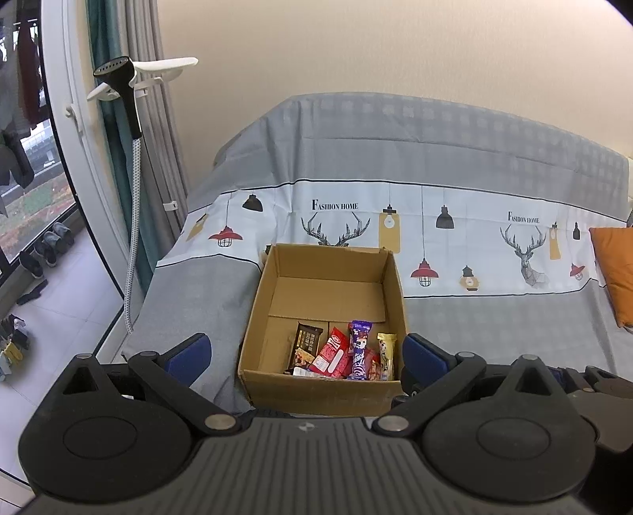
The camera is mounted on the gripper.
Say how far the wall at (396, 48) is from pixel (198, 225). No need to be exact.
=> My estimate is 821 millimetres.
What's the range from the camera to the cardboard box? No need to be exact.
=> Roughly 450 millimetres from the viewpoint.
